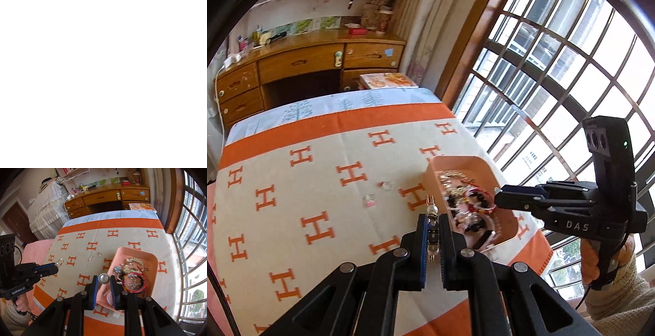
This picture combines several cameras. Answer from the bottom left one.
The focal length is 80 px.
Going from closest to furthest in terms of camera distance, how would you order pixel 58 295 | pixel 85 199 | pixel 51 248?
1. pixel 58 295
2. pixel 51 248
3. pixel 85 199

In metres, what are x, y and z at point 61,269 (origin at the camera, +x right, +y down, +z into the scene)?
(-0.192, 0.057, 0.322)

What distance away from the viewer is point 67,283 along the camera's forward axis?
278 millimetres

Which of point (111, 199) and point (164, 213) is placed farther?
point (111, 199)

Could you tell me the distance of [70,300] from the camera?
0.231 ft

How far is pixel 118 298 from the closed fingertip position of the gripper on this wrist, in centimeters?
5.8

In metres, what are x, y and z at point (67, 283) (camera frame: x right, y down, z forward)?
(-0.145, 0.105, 0.278)

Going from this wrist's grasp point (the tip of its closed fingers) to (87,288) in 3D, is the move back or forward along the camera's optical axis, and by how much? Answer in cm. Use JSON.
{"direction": "back", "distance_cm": 3.8}

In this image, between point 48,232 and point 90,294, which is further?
point 48,232

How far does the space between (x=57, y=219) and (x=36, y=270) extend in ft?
4.43

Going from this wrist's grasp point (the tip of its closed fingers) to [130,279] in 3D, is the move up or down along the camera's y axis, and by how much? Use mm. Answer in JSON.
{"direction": "down", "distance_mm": 31}

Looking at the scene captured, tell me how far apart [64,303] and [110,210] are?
113.7 centimetres

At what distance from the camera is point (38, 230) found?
4.540ft

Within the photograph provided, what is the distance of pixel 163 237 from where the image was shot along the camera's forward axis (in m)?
0.26

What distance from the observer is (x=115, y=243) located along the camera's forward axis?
0.31 meters

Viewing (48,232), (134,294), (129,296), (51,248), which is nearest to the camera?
(129,296)

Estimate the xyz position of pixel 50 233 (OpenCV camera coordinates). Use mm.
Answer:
(-1151, -508, 1394)

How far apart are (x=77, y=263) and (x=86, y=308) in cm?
26.0

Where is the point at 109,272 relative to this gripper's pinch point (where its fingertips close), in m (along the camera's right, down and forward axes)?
(0.015, 0.006, 0.084)

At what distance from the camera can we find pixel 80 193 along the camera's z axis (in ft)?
3.01

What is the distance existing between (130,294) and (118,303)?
1.7 centimetres

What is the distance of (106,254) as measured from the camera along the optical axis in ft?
0.96

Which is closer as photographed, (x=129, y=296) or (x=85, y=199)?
(x=129, y=296)

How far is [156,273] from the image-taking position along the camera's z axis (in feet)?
0.56

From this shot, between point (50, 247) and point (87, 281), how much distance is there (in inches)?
15.44

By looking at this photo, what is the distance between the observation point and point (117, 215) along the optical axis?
40.7 cm

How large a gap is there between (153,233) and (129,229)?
11.1 cm
